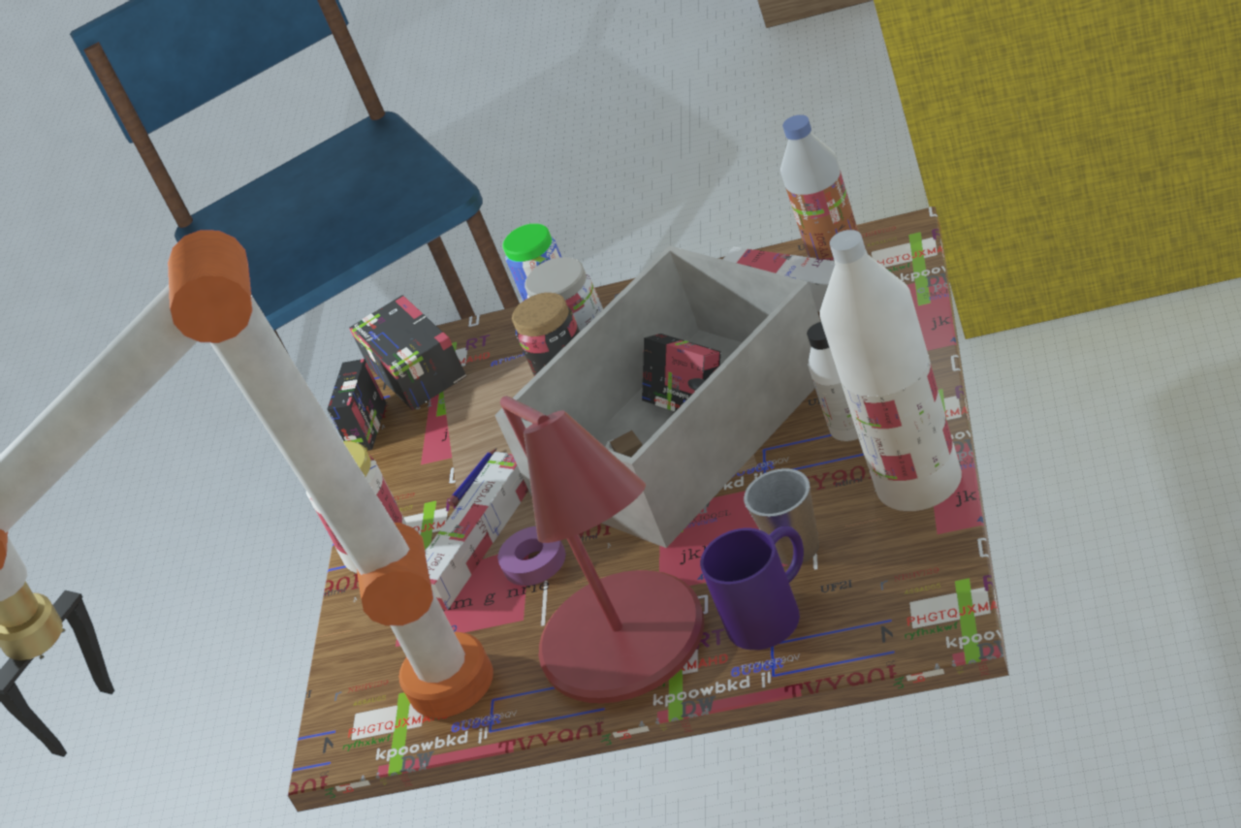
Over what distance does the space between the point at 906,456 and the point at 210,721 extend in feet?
5.495

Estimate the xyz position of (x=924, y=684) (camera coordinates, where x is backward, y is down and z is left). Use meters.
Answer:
(-2.047, 0.251, -0.283)

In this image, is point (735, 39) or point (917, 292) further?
point (735, 39)

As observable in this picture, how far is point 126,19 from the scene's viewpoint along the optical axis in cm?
353.2

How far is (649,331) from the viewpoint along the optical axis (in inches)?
97.01

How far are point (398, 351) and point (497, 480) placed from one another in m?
0.278

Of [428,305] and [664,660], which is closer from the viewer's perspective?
[664,660]

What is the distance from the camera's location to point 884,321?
205.4cm

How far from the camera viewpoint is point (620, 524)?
7.557 feet

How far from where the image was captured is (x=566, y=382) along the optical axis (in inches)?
93.92

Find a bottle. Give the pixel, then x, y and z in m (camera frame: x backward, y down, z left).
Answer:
[888,380], at (-2.092, -0.032, -0.255)

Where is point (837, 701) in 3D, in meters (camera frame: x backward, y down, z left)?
(-2.065, 0.270, -0.203)

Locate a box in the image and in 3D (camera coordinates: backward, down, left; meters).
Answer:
(674,369), at (-2.395, -0.048, -0.059)

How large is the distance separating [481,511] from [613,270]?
1773 millimetres

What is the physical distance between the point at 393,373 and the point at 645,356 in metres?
0.320

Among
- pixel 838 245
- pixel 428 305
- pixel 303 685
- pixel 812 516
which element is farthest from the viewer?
pixel 428 305

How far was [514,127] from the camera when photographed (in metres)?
4.569

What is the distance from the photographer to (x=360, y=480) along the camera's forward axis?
2028 mm

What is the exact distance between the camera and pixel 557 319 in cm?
240.3
